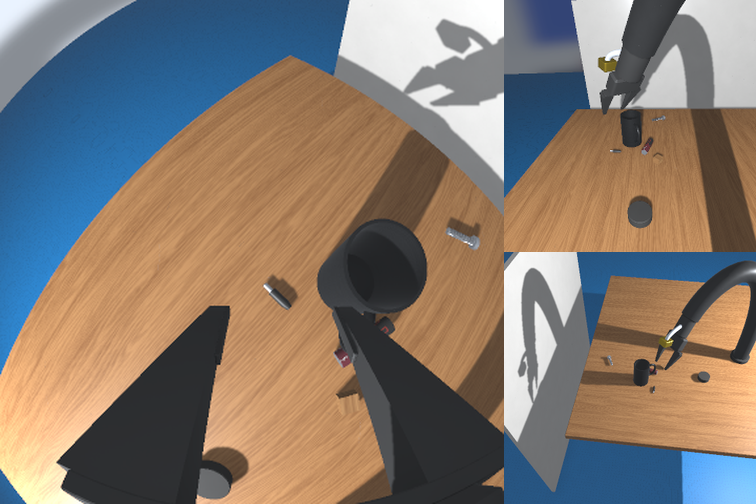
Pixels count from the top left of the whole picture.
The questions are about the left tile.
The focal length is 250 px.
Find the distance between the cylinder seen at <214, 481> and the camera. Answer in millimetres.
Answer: 205 millimetres
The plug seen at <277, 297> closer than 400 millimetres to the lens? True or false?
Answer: true
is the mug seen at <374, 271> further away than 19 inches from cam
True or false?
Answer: false
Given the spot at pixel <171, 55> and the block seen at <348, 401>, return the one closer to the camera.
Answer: the block seen at <348, 401>
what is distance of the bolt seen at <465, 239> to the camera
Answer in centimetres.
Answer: 25.0 centimetres
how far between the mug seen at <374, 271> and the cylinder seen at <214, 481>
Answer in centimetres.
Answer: 30.7 centimetres
